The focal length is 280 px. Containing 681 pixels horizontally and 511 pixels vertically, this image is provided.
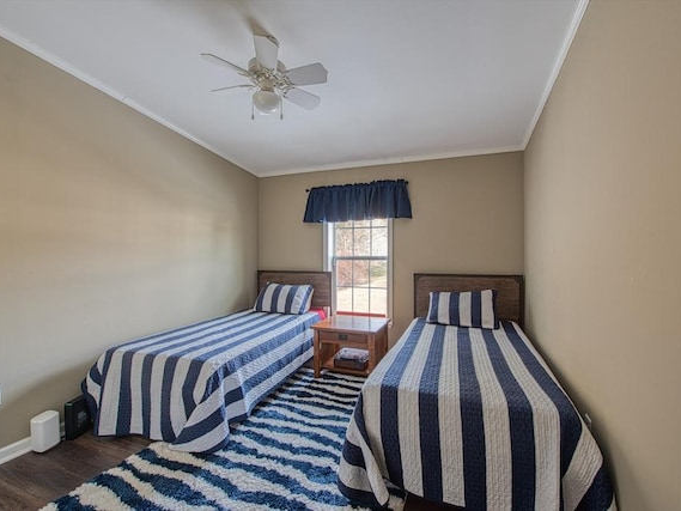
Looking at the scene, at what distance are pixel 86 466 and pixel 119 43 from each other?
8.18 feet

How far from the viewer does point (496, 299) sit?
2706 millimetres

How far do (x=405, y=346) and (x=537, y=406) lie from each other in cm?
95

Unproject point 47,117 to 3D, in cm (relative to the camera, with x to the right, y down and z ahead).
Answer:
(-193, -91, 196)

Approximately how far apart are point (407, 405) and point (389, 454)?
253 mm

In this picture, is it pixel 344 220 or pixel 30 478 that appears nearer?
pixel 30 478

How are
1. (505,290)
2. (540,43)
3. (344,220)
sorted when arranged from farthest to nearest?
(344,220), (505,290), (540,43)

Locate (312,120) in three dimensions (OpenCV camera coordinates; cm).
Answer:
(-23, -119, 251)

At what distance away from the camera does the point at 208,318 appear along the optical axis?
3.19 m

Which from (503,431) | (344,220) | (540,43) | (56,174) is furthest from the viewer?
(344,220)

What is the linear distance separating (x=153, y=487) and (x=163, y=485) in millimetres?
43

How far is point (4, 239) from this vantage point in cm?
178

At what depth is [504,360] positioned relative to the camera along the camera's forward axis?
1.75m

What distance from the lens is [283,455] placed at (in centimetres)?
172

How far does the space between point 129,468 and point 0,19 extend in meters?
2.61

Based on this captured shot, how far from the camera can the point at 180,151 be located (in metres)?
2.89

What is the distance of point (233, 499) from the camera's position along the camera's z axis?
143 cm

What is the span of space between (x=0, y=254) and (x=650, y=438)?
10.3 feet

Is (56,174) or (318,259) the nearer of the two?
(56,174)

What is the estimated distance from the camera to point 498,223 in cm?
291

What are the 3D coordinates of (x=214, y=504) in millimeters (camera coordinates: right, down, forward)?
(-606, 1208, 1410)

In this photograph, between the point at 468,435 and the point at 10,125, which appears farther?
the point at 10,125

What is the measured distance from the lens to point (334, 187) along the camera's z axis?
354cm
